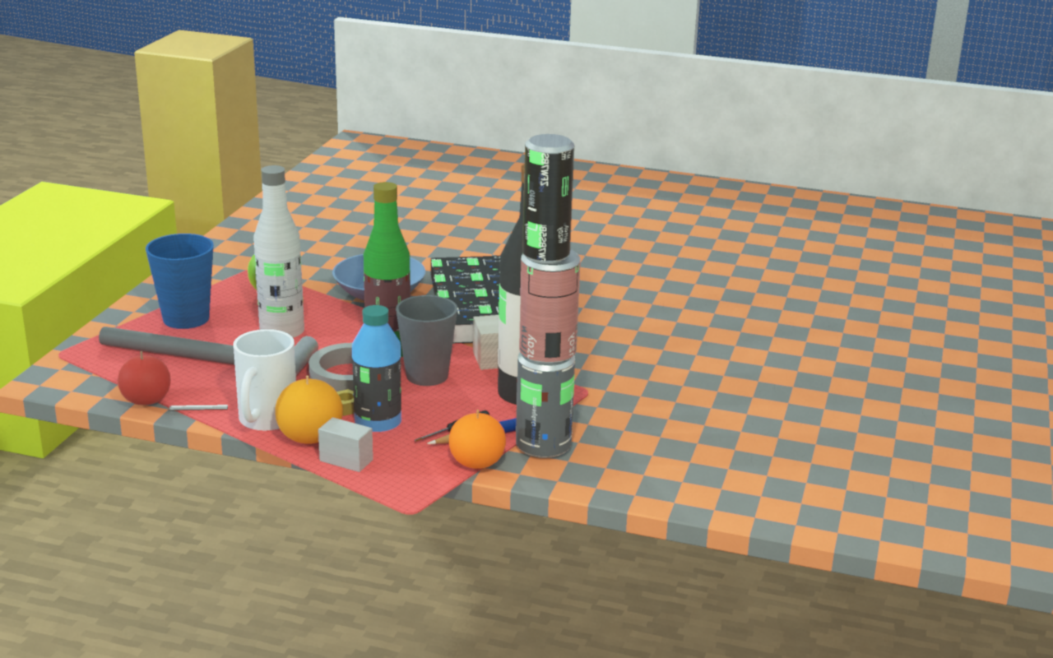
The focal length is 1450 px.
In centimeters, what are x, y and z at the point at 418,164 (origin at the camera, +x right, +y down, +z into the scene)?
(-19.2, -29.3, 257.0)

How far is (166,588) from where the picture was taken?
2619 millimetres

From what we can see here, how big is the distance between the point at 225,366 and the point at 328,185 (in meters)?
0.666

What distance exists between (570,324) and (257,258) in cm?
50.0

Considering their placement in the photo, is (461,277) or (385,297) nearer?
(385,297)

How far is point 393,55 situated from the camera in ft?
8.644

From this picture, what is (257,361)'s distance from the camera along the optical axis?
5.532 feet

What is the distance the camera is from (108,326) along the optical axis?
190.9 centimetres

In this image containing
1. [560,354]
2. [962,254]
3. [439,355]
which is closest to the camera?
[560,354]

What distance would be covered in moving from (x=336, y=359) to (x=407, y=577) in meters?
0.896

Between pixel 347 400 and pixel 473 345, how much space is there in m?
0.210

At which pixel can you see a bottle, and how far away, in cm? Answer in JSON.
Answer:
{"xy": [278, 259], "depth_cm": 188.9}

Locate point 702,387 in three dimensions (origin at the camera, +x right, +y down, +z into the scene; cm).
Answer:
(22.5, 7.5, 185.5)

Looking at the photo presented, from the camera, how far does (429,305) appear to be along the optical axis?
1.852 meters

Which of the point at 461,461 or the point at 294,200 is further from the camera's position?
the point at 294,200

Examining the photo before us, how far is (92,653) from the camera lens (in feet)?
8.048

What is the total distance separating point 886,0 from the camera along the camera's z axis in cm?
440.0

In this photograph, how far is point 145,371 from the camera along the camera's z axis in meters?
1.743

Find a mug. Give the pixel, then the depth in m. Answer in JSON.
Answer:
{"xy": [262, 375], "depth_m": 1.695}
